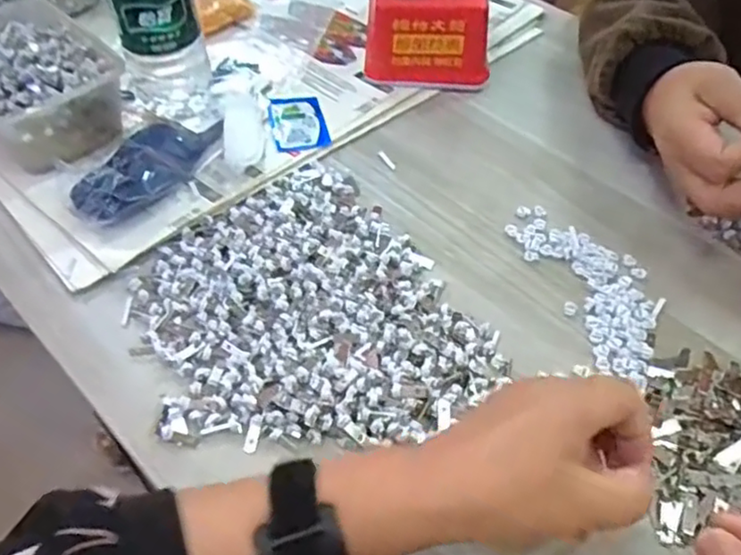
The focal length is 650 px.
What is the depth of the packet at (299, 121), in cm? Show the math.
Opposite edges: (270, 126), (327, 126)
Physical size: about 4.8 cm
Size in the image = 327 - 270 = 57 px
Depth = focal length * physical size / size in the image = 650 * 4.8 / 57 = 54.7 cm
